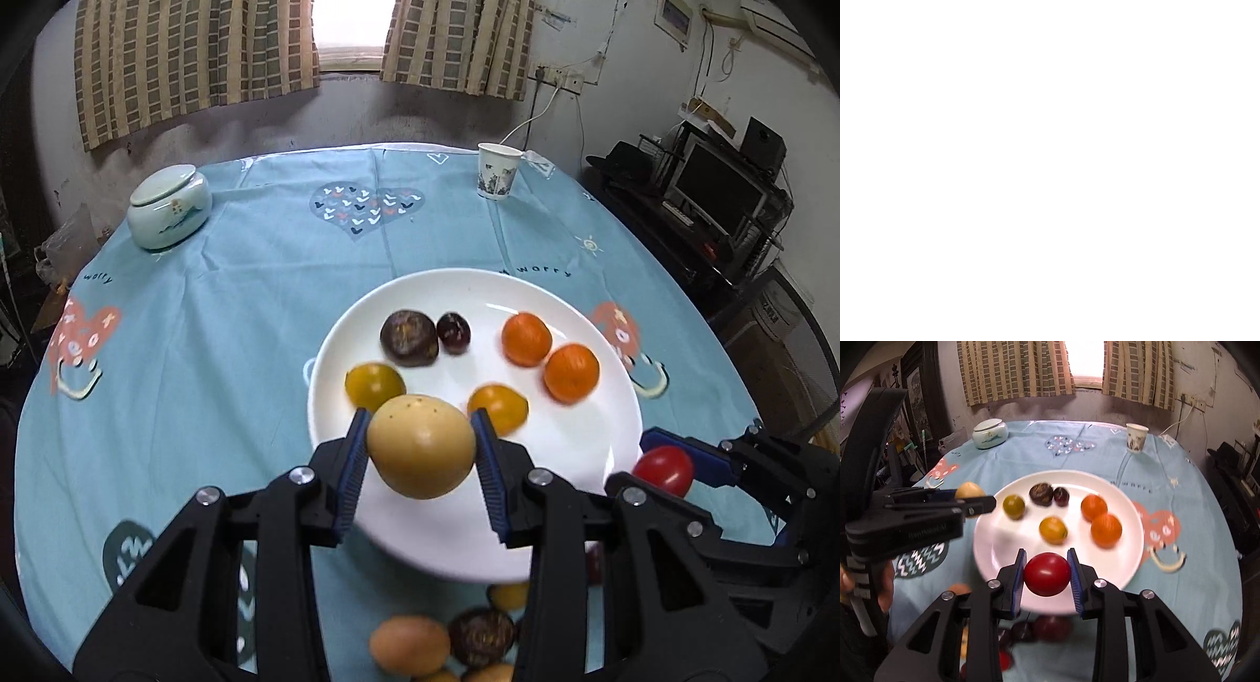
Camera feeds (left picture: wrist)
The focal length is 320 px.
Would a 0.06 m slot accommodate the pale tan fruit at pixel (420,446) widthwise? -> Yes.
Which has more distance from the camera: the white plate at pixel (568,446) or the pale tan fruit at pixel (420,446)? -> The white plate.
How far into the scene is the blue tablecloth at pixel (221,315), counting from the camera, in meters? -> Roughly 0.269 m.
